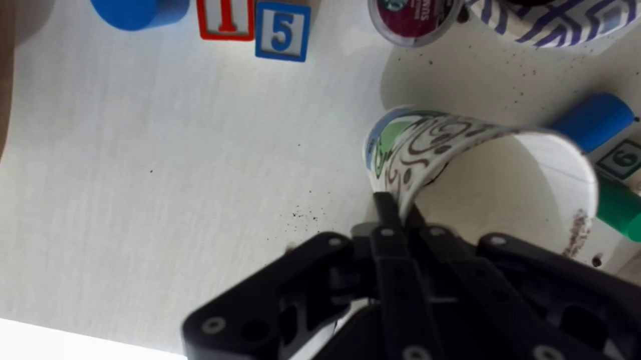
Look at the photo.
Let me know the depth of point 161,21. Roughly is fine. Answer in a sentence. Point 161,21 sits about 7 in away.
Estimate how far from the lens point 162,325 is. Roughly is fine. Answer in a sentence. That's 13 in.
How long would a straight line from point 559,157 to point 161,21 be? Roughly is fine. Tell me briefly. Somewhere around 8 in.
